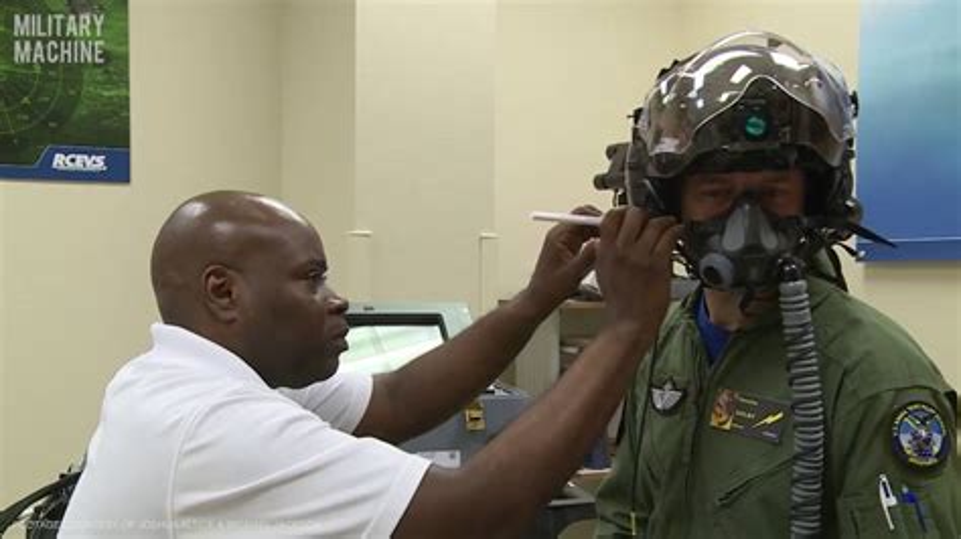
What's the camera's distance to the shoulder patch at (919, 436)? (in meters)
~1.61 m.
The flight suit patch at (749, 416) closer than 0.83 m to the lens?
No.
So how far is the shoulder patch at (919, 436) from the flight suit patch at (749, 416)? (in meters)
~0.23 m.
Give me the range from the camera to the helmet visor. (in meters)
~1.73 m.
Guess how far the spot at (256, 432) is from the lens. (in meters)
~1.63 m.
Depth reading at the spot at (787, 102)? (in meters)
~1.73 m.
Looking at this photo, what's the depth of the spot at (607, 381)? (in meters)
~1.67 m.
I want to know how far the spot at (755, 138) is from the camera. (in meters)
~1.72 m.
